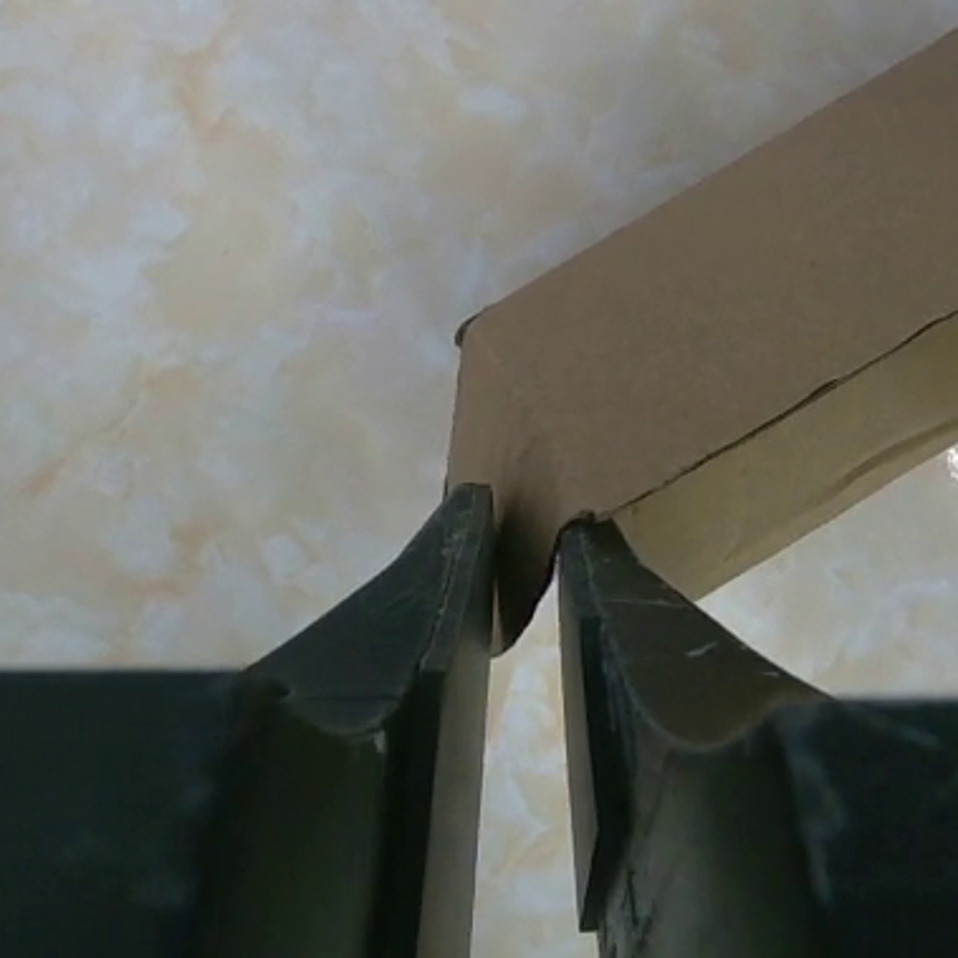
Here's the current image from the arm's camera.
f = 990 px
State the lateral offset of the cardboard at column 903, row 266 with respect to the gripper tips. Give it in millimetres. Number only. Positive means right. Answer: 56
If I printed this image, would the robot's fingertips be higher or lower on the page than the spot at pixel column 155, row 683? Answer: higher
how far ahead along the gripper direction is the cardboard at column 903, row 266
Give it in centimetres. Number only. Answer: 2.5
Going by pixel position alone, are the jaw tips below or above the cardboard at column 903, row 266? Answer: below
